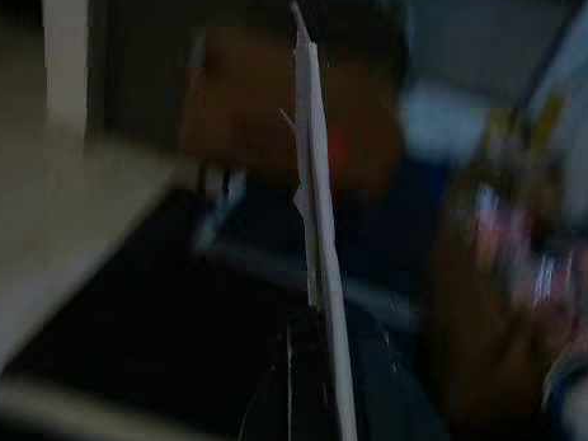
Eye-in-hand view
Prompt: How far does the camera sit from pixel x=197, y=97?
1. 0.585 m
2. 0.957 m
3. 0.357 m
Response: 2

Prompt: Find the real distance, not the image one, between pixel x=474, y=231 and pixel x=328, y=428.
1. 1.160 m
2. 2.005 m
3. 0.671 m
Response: 1

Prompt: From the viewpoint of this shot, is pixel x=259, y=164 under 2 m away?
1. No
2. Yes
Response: 2

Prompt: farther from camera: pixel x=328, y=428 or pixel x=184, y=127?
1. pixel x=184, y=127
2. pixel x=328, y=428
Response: 1

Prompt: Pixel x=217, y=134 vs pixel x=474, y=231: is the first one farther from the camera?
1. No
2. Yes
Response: 1

